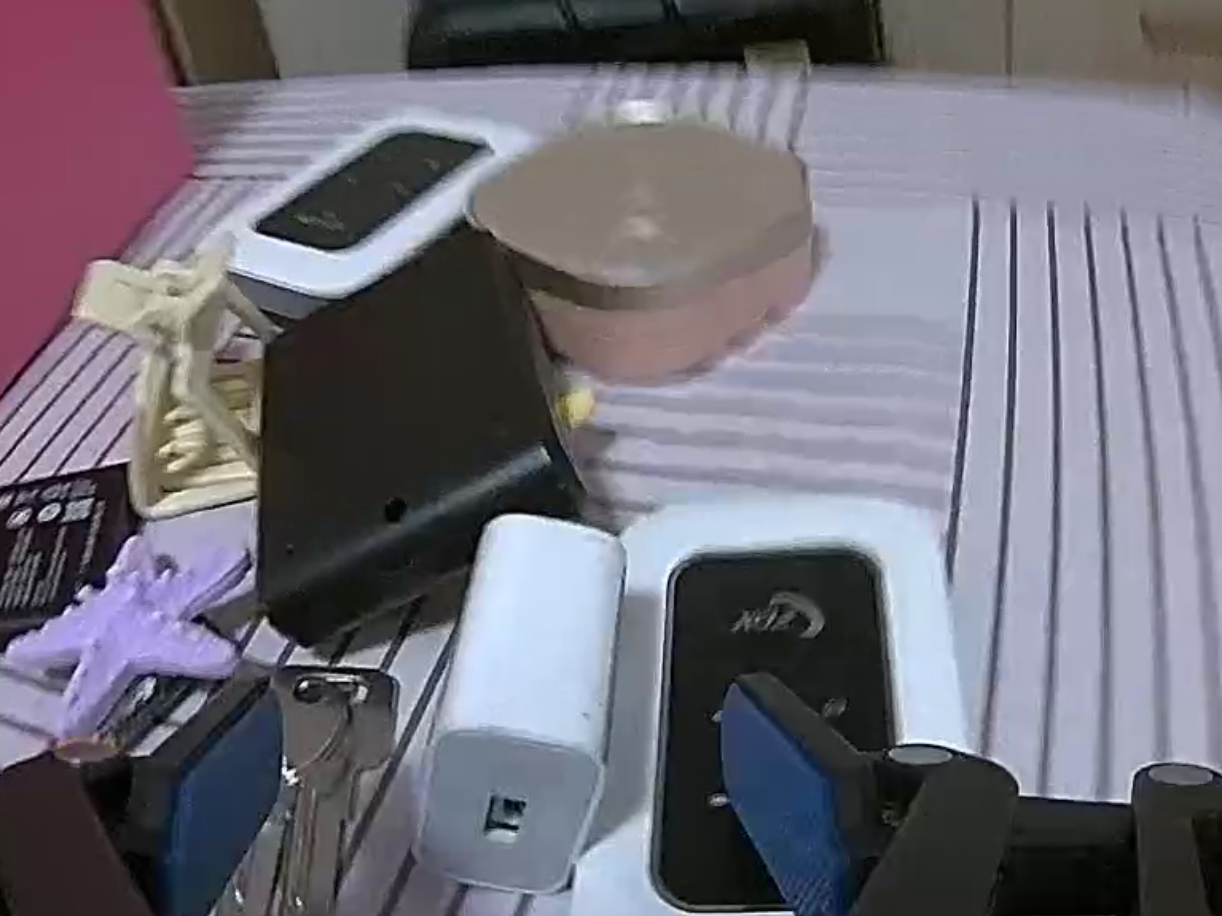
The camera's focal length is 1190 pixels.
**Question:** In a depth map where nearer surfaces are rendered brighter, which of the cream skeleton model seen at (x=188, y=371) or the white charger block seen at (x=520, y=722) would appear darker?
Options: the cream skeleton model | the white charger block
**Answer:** the cream skeleton model

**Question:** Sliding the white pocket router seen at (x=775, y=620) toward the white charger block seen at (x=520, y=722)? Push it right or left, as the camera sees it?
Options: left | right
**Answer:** left

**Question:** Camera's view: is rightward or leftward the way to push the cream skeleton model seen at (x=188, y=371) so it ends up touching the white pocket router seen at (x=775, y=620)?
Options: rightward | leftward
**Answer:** rightward

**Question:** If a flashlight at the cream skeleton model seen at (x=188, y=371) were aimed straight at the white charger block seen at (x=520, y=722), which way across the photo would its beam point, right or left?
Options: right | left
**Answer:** right

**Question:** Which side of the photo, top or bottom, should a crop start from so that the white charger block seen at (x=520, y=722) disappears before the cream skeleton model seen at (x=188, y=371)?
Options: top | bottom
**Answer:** bottom

